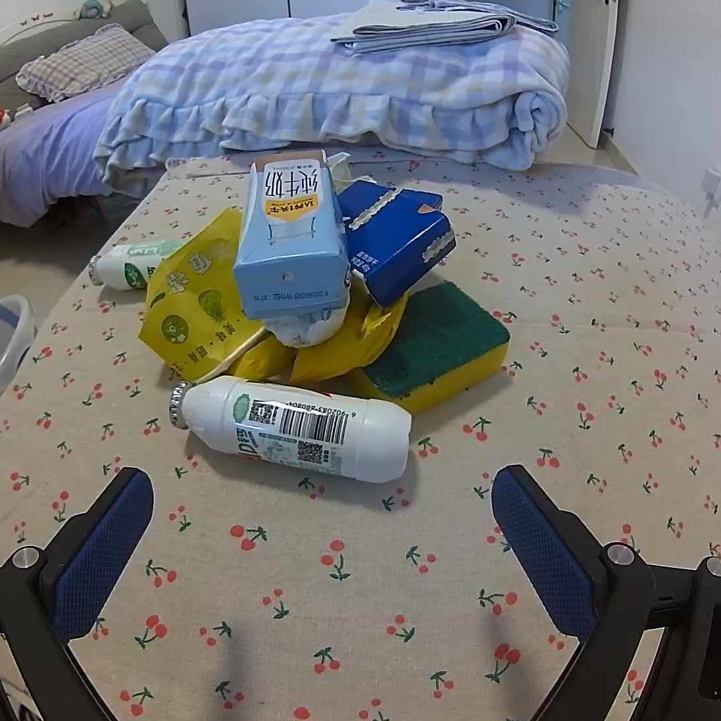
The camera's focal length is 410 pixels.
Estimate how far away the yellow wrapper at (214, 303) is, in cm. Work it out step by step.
Physical size ≈ 6.9 cm
Edges: (172, 254), (251, 346)
Apparent size = √((251 − 172)² + (346 − 254)²) = 121 px
Depth = focal length × physical size ÷ apparent size = 410 × 6.9 ÷ 121 = 23.4 cm
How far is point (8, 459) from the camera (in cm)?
19.7
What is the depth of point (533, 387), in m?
0.22
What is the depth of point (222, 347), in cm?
22.2
